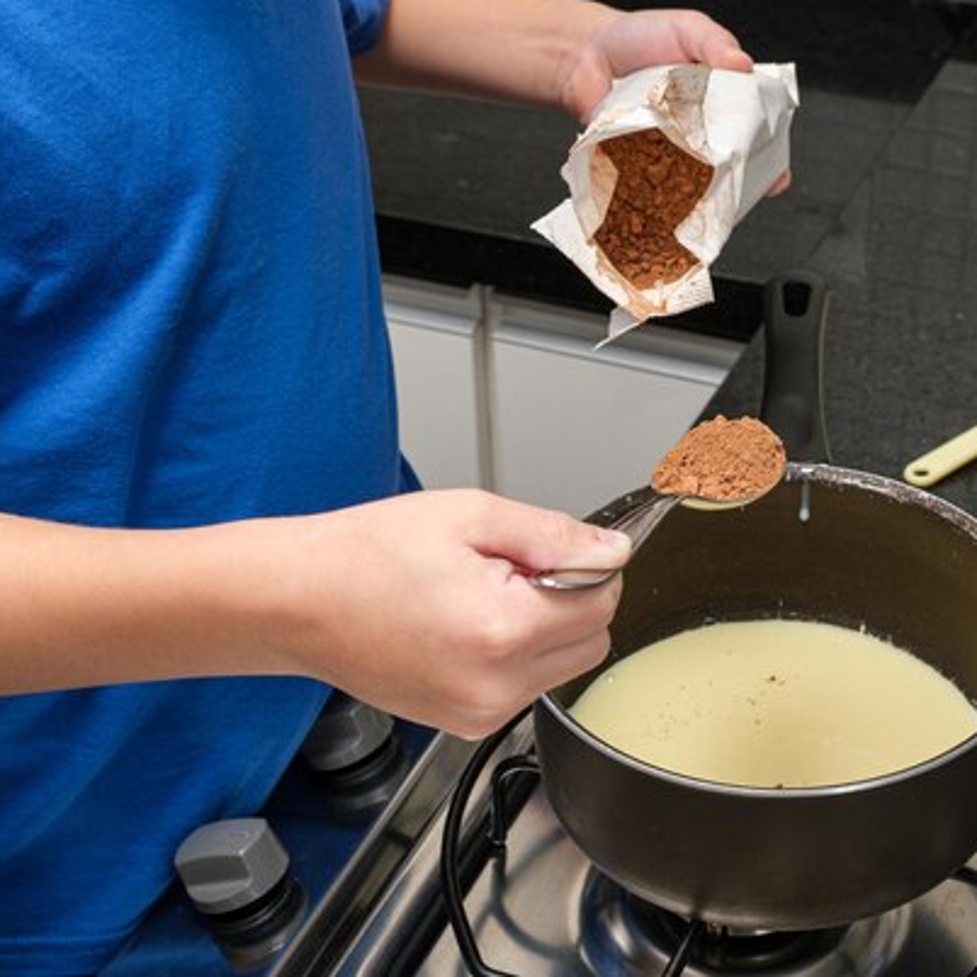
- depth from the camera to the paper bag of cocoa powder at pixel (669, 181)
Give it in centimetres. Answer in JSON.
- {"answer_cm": 97.5}
